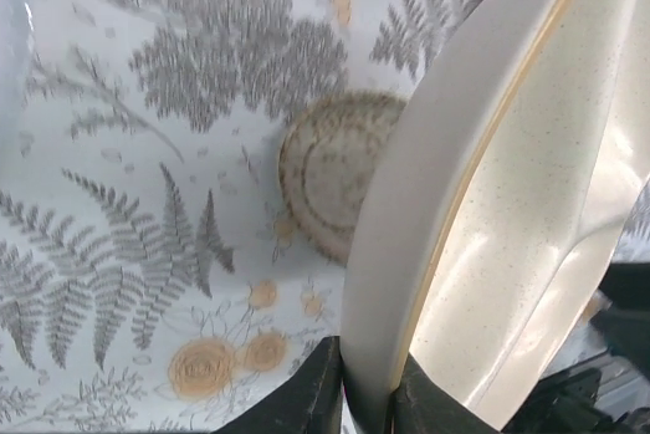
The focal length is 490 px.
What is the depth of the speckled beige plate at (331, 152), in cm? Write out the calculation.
Actual size ≈ 8.7 cm
Edges: (303, 232), (355, 92)
Size in the image = √((355 − 303)² + (232 − 92)²) = 149 px
Distance = focal length × actual size / size in the image = 490 × 8.7 / 149 = 28.6 cm
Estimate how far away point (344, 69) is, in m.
0.289
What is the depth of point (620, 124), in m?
0.215
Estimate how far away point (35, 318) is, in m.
0.231
